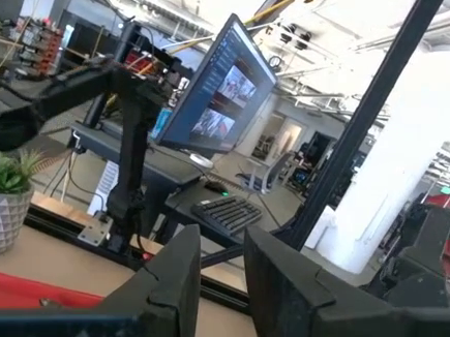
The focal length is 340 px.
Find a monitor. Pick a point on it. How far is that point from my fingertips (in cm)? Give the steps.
Where the fingertips would meet: at (223, 241), depth: about 11.0 cm
Monitor: at (234, 80), depth: about 113.1 cm
Forward = object depth - fingertip depth = 113.1 - 11.0 = 102.1 cm
Right of the fingertips: about 13.0 cm
Down from the fingertips: about -36.5 cm
Total distance = sqrt(forward^2 + right^2 + down^2) = sqrt(102.1^2 + 13.0^2 + (-36.5)^2) = 109.2 cm
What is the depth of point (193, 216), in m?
1.085
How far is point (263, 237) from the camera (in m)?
0.094
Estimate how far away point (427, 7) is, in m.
0.646
